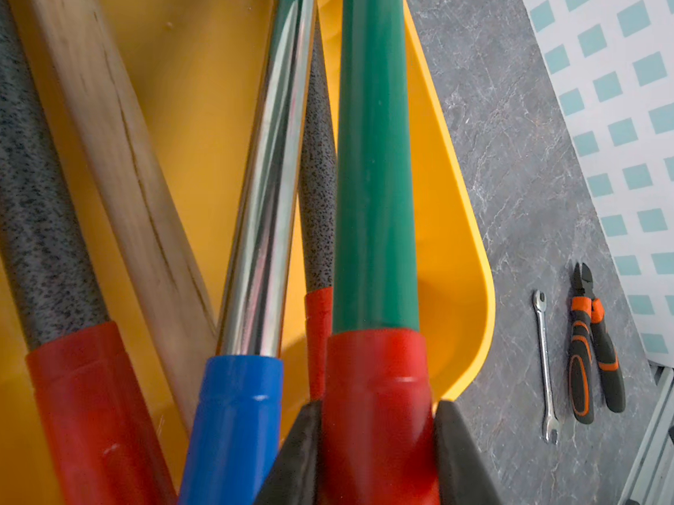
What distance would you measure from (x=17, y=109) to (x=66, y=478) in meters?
0.113

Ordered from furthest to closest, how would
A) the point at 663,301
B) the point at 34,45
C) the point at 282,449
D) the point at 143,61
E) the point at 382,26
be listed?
the point at 663,301 > the point at 143,61 > the point at 34,45 > the point at 382,26 > the point at 282,449

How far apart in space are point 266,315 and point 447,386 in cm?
13.0

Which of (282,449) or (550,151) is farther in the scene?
(550,151)

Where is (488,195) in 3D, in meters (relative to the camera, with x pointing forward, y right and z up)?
(0.371, 0.153, 0.054)

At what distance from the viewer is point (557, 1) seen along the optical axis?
0.470 m

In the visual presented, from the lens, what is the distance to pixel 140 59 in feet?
0.714

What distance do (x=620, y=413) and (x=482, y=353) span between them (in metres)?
0.357

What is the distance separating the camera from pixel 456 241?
0.254 metres

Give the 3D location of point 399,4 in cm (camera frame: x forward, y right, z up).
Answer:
(12.1, 2.1, 7.8)

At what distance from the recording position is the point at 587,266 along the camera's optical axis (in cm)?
43.4

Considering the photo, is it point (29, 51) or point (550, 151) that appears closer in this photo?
point (29, 51)

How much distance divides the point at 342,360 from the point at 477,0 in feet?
1.483

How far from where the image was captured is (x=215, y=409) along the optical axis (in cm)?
12.4

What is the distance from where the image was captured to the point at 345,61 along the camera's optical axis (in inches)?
4.44

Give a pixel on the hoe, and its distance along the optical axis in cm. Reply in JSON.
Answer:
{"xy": [375, 145], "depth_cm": 10.1}

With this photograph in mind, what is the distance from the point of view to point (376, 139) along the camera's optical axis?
10.2 centimetres

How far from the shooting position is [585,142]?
20.18 inches
